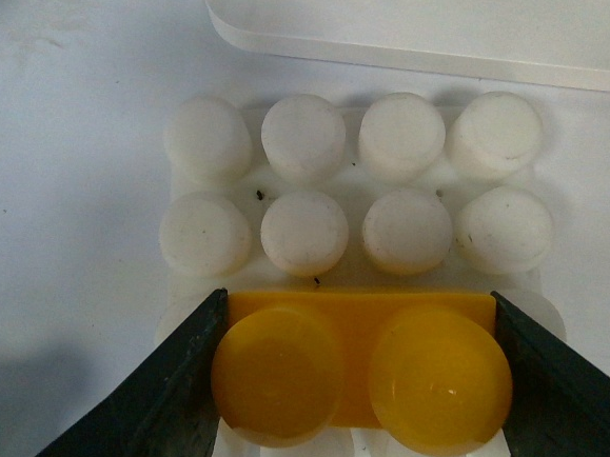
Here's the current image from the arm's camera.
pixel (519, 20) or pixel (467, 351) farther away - pixel (519, 20)
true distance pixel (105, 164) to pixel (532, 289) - 15.2 centimetres
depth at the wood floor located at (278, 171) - not in frame
